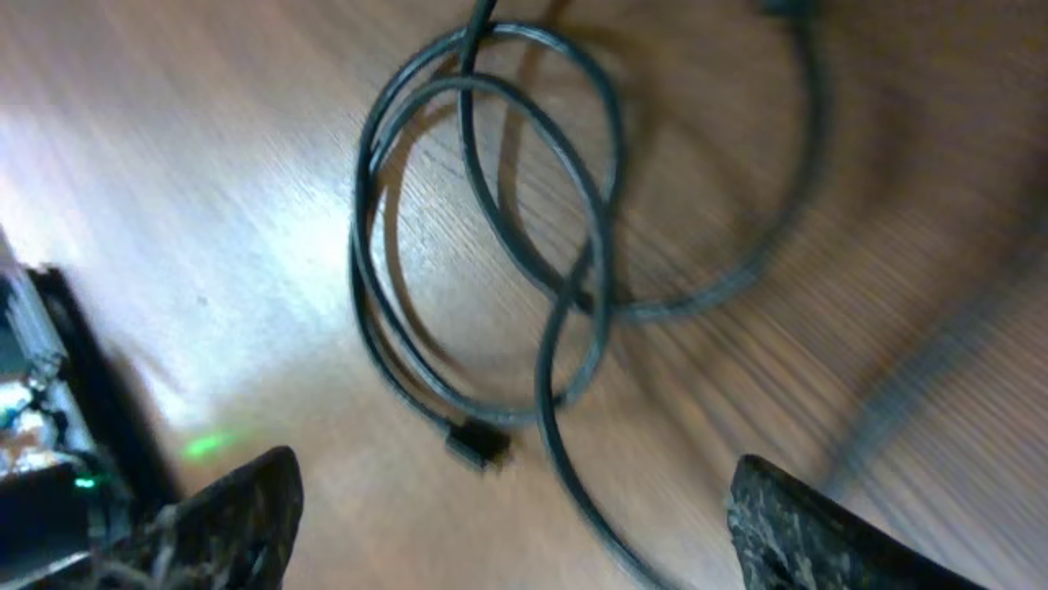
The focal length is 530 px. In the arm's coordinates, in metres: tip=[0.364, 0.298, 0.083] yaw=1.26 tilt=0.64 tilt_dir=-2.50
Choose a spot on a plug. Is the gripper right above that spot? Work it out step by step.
Plug: at (478, 443)
Spot straight below the gripper: (664, 384)
Error right in the image ~ -0.072 m
Error up in the image ~ -0.034 m
Image right, in the arm's axes = (cos(yaw), sin(yaw)) = (cos(1.26), sin(1.26)) = (0.306, 0.952)
Image up, in the arm's axes = (-sin(yaw), cos(yaw)) = (-0.952, 0.306)
Move = error right * image right + error up * image up = -0.072 * (0.306, 0.952) + (-0.034) * (-0.952, 0.306) = (0.010, -0.079) m
New position = tip + move = (0.364, 0.298) + (0.010, -0.079) = (0.374, 0.219) m
Distance to move = sqrt(0.010**2 + (-0.079)**2) = 0.080 m
Lined up (within 0.02 m)? 0.080 >= 0.02, so no
